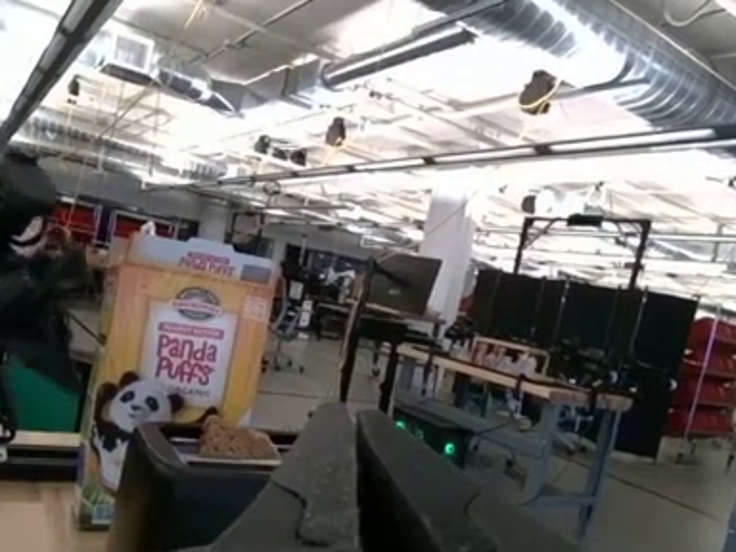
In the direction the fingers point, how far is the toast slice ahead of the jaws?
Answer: 11.7 inches
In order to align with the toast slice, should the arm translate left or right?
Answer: left
